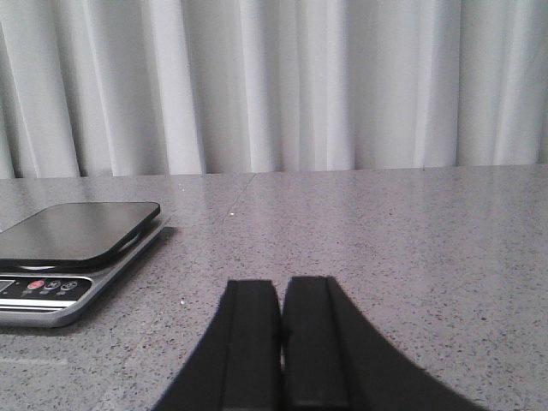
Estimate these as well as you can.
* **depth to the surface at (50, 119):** 750 mm
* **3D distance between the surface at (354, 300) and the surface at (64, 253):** 247 mm
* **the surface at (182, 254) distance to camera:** 429 mm
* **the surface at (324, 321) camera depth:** 86 mm
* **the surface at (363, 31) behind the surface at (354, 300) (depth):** 325 mm
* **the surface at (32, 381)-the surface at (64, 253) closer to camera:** The surface at (32, 381)
